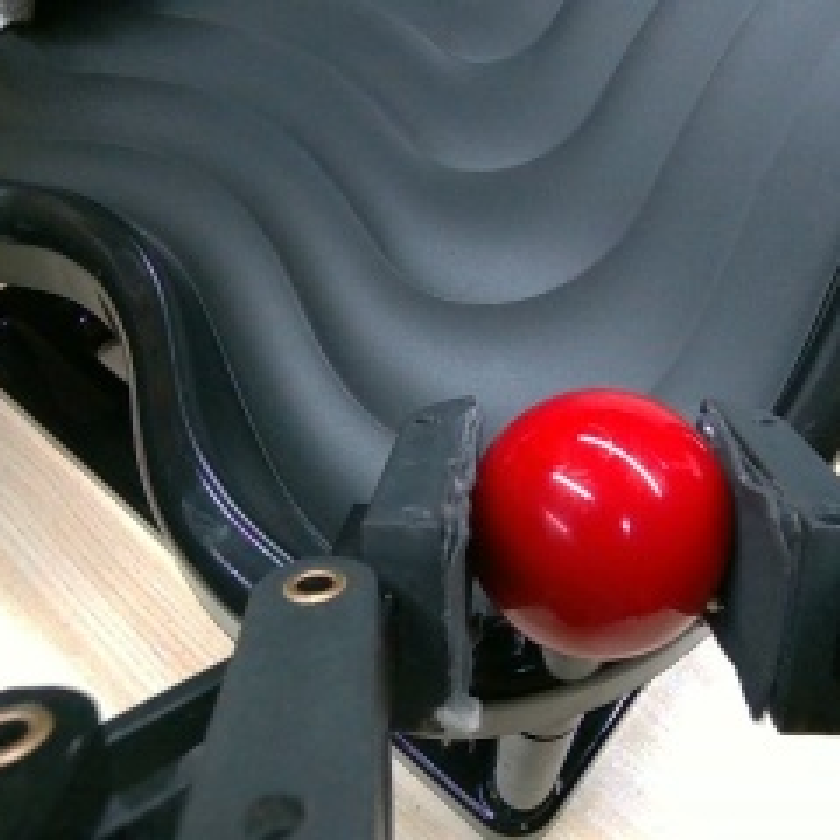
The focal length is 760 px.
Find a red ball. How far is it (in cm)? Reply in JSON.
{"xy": [600, 495], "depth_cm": 8.5}
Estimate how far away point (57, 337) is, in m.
0.271
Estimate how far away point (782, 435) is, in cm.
9.2
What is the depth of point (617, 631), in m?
0.086
